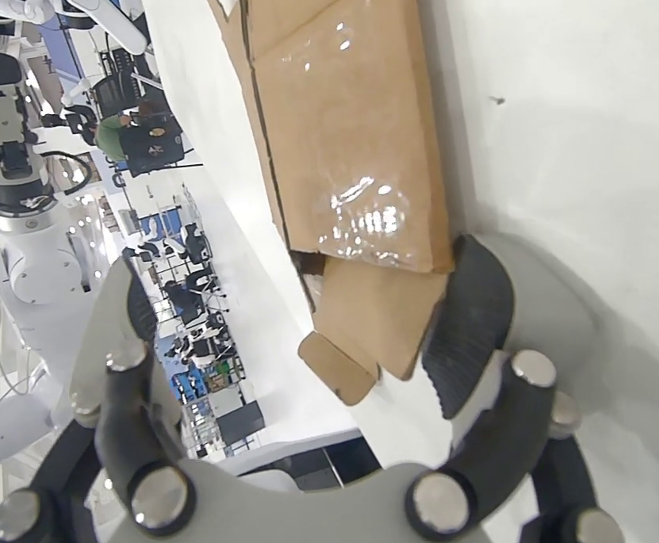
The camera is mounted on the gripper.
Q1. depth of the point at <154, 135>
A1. ~368 cm

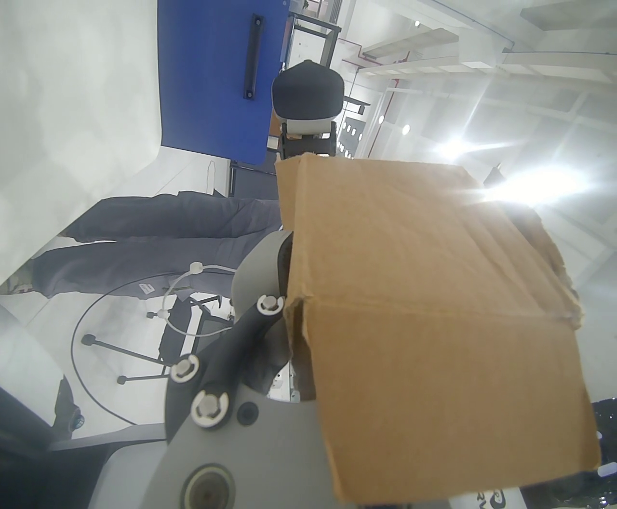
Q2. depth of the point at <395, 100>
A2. ~623 cm

